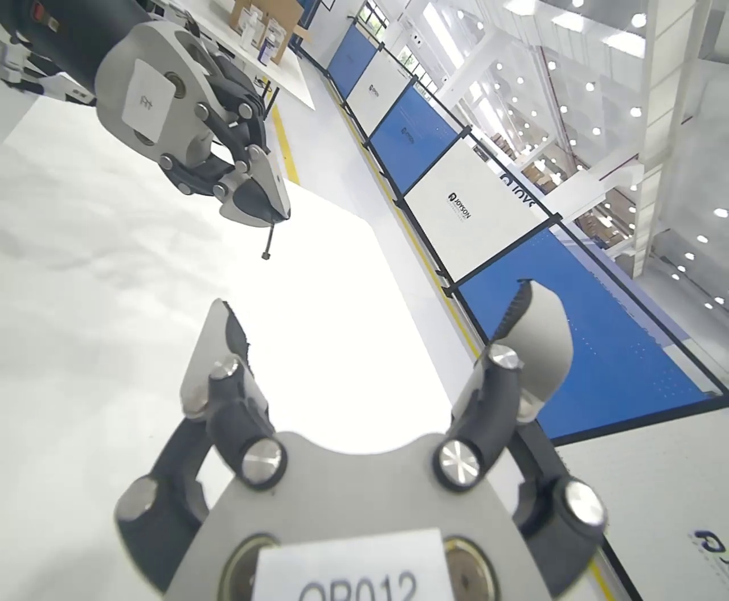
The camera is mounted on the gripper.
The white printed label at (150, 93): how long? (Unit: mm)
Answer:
44 millimeters
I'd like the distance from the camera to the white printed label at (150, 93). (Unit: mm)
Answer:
173 millimeters
